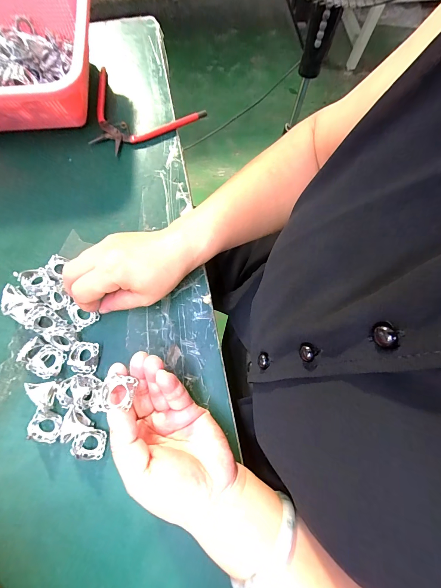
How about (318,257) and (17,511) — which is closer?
(318,257)

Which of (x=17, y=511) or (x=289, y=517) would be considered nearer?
(x=289, y=517)

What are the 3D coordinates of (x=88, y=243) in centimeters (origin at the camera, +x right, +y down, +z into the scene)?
(-15.4, -5.9, 31.8)

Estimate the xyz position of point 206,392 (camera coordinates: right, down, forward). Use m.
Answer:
(-0.014, 0.099, 0.274)

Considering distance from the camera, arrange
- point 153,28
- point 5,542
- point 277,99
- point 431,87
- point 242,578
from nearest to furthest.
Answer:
point 431,87
point 242,578
point 5,542
point 153,28
point 277,99

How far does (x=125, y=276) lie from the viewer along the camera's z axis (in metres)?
0.235

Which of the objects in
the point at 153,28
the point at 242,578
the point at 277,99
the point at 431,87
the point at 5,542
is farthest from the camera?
the point at 277,99

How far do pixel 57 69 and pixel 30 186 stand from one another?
14.5 centimetres

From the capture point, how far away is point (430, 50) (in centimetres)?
14.6

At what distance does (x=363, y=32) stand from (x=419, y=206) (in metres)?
1.776

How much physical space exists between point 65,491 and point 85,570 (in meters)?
0.065

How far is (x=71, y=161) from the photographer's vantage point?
0.347 m

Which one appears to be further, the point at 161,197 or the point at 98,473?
the point at 161,197

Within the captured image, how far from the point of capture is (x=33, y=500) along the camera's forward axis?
248mm

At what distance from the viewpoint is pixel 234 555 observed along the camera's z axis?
188mm

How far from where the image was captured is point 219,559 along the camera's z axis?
7.50 inches

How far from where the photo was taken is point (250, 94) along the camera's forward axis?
142.6cm

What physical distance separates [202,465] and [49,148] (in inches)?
16.13

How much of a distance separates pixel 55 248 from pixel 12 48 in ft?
0.765

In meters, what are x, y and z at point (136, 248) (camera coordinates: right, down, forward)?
(-0.075, -0.041, 0.244)

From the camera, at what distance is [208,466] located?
202 millimetres

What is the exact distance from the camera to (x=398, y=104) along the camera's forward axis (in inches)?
6.32

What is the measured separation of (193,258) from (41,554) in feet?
0.957
